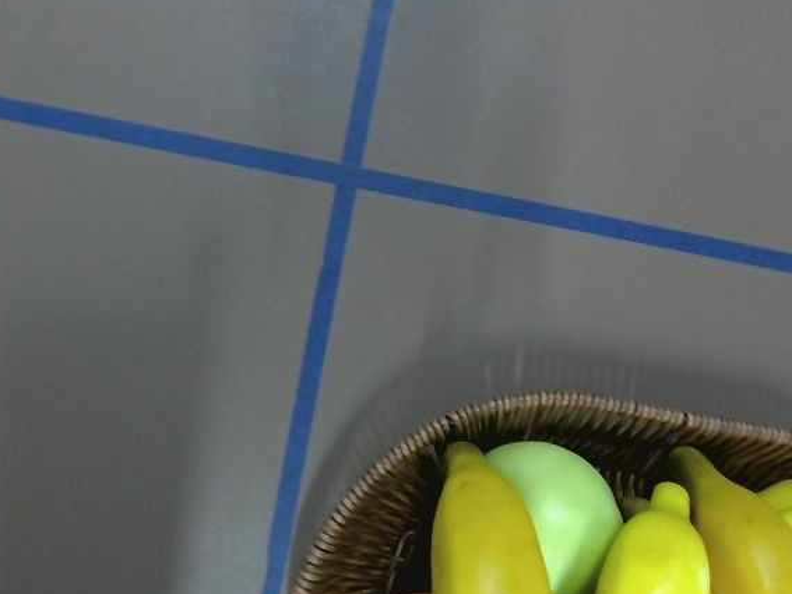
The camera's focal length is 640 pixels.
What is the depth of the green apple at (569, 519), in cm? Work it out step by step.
Physical size: about 5.2 cm
Edges: (533, 441), (596, 578)
Size in the image = sqrt((596 - 533)^2 + (578 - 441)^2) = 151 px
Distance from the camera = focal length * physical size / size in the image = 640 * 5.2 / 151 = 22.0 cm
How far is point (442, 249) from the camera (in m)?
0.307
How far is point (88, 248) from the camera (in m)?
0.292
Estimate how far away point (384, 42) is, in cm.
30.4
